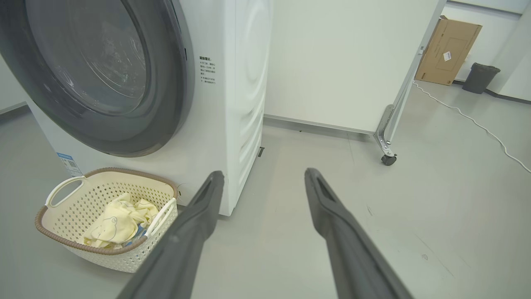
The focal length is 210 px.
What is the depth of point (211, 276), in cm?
50.9
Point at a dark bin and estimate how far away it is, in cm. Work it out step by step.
Location: (479, 77)
Edge pixels: (469, 73), (489, 83)
Span in pixels = sqrt((489 - 469)^2 + (83 - 73)^2) = 22 px
Real span ≈ 24.8 cm
Depth = focal length * real span / span in pixels = 210 * 24.8 / 22 = 236.7 cm
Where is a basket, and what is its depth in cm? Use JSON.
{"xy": [104, 258], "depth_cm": 41.3}
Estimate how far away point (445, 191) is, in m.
0.844
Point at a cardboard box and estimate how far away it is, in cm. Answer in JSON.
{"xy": [448, 50], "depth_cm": 230.0}
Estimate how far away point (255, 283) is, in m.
0.504
